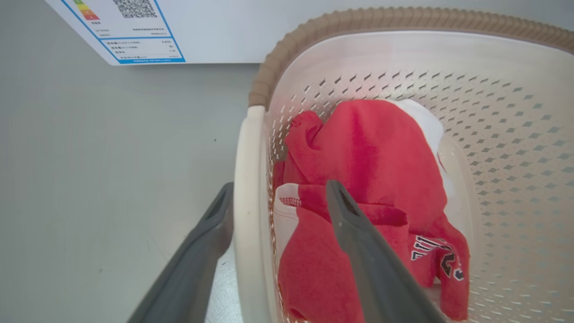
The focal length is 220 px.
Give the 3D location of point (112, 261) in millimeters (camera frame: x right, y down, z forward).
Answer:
(-180, 112, 219)

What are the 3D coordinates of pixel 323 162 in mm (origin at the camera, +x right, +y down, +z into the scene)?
(28, 6, 158)

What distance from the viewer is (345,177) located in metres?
0.158

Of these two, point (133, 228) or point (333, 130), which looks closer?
point (333, 130)

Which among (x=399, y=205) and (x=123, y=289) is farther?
(x=123, y=289)

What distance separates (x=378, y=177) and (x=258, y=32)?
150 mm

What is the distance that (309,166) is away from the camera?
0.519ft

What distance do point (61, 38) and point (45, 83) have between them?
0.211ft

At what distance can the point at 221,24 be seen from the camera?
0.553ft

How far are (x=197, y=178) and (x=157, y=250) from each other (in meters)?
0.086

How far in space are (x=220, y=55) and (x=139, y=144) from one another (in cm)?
14.2

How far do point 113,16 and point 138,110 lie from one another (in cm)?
12.0

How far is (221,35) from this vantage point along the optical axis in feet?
0.592

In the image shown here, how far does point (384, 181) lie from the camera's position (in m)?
0.161

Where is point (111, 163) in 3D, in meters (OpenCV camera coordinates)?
(-0.195, 0.011, 0.241)

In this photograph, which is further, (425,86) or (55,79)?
(55,79)

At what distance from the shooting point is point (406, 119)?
180 mm

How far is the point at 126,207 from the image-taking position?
0.233 m

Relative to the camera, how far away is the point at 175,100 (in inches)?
10.22

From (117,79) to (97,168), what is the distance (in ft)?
0.362

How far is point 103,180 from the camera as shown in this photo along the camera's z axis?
0.776 ft
